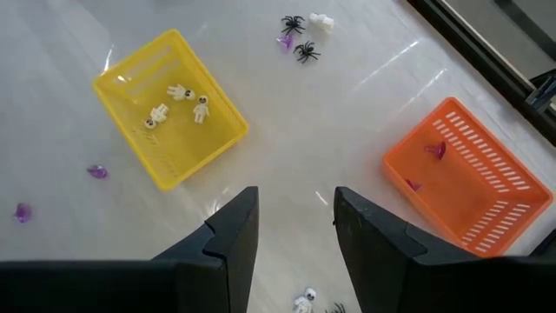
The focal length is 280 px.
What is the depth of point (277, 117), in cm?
36.3
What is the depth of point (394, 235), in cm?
7.0
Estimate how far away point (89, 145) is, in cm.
35.4
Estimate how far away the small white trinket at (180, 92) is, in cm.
35.3
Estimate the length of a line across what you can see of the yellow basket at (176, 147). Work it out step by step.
Physical size ≈ 14.7 cm
Edges: (131, 55), (207, 162)
Apparent size = √((207 − 131)² + (162 − 55)²) = 131 px
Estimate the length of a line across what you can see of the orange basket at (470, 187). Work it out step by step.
Physical size ≈ 11.3 cm
Edges: (428, 219), (502, 145)
Apparent size = √((502 − 428)² + (219 − 145)²) = 105 px
